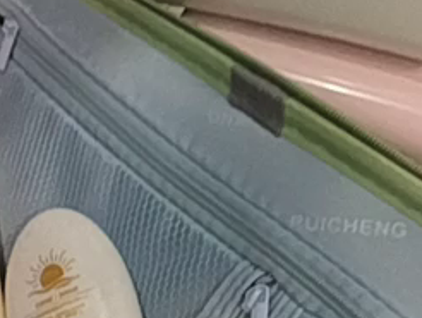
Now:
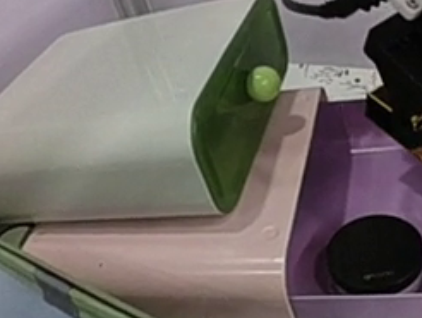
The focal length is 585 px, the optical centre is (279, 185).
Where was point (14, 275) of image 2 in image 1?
[186, 64]
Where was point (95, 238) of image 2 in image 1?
[269, 45]
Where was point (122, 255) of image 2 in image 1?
[302, 73]
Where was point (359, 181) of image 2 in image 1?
out of view
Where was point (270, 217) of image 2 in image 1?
out of view
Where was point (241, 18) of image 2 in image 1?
out of view
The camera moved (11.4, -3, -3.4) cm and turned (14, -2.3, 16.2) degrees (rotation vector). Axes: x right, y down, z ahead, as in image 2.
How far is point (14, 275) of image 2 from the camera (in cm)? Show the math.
In image 1: (186, 64)
Lens distortion: too large to triangulate
Depth by eye ≈ 31.3 cm
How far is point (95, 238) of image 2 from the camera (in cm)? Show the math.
In image 1: (269, 45)
Lens distortion: too large to triangulate
Depth by eye ≈ 35.8 cm
